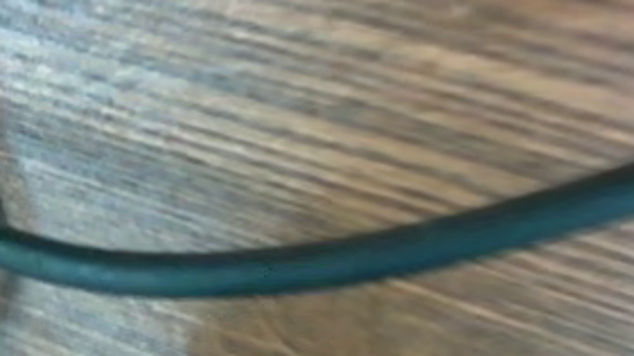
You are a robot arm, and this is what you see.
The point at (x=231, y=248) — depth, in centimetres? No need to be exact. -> Maybe 9 cm.
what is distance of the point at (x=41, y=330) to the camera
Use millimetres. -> Close to 104 mm.
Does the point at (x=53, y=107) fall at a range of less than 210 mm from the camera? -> yes
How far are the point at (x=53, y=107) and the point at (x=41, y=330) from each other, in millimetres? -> Roughly 35 mm in a straight line.
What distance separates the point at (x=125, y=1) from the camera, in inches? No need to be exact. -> Looks like 3 in.
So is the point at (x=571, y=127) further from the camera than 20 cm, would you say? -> no
